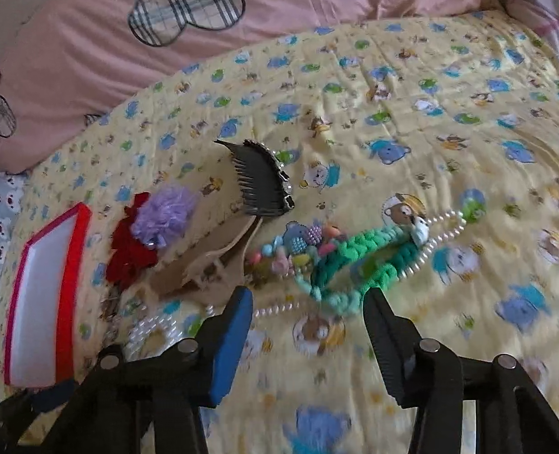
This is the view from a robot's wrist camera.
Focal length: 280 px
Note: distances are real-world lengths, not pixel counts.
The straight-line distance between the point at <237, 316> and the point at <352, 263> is 9.9 cm.
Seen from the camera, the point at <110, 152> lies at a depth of 41.5 cm.
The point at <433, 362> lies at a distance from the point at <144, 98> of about 52.8 cm.
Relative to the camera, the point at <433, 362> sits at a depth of 6.3 cm.
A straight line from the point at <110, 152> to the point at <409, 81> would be 47.9 cm long.
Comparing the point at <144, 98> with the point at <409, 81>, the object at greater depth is the point at <144, 98>.
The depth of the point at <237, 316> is 9.7 cm.
